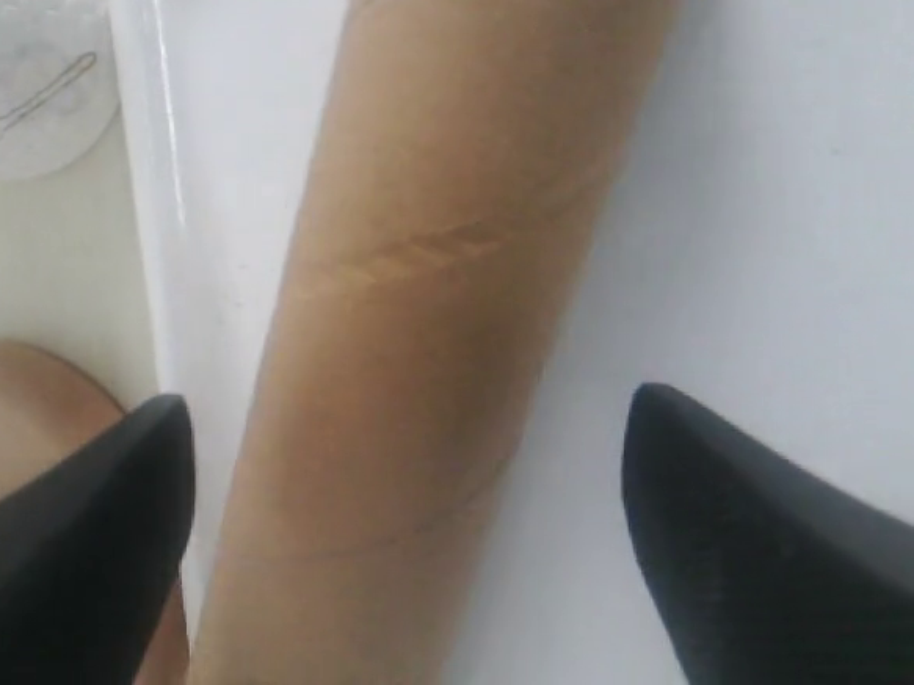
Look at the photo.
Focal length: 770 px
1. how far is the white tray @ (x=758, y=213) off the gripper line vertically in the hand cam
Measure in centimeters. Reply in plain English.
Relative to where the jaws point in the wrist view, the white tray is 3 centimetres up.
2. Is 2 centimetres more than the distance from the fingertips to the empty cardboard tube?
nope
3. Estimate how far the white tray sits to the left or right of the gripper tips. Measure in centimeters. Reply in plain English.
I need to move sideways to line up with the white tray, and the move is 6 centimetres right.
4. how far forward must the claw go to be level with the white tray
Measure in centimeters. Reply in plain English.
The remaining forward travel before the fingers are even with the white tray is 3 centimetres.
